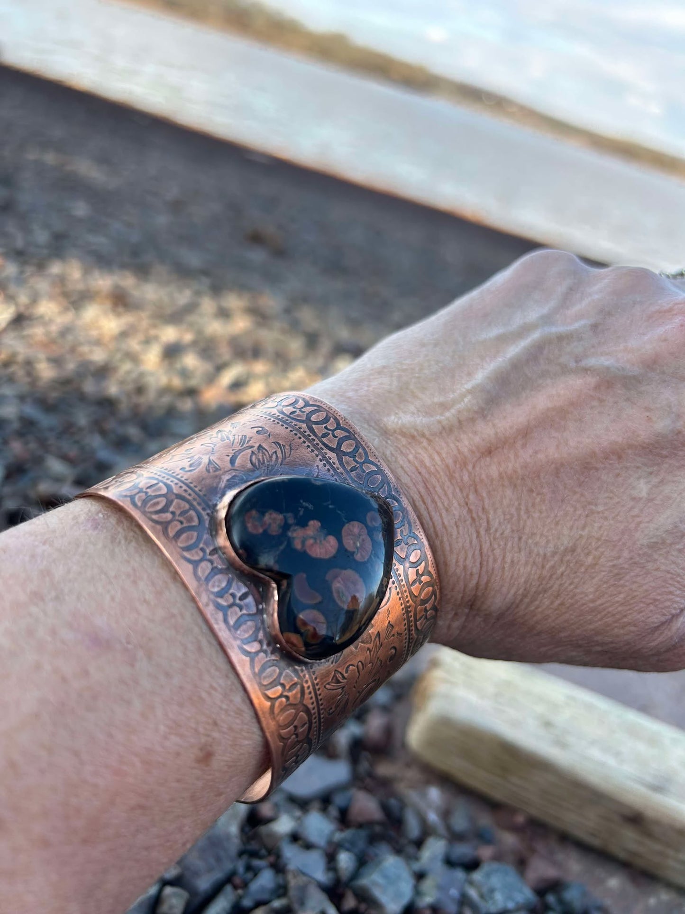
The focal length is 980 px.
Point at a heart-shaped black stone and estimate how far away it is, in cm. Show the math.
Position in the image: (315, 557)
Edges: (275, 476), (357, 637)
Span in the image = √((357 - 275)² + (637 - 476)²) = 181 px
True span ≈ 3.6 cm
Distance from the camera = focal length × true span / span in the image = 980 × 3.6 / 181 = 19.5 cm
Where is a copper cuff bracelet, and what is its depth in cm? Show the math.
Position in the image: (291, 563)
Edges: (228, 418), (354, 708)
Span in the image = √((354 - 228)² + (708 - 418)²) = 316 px
True span ≈ 6.4 cm
Distance from the camera = focal length × true span / span in the image = 980 × 6.4 / 316 = 19.8 cm
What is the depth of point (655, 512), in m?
0.241
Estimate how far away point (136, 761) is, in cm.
18.3
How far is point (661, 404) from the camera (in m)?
0.254
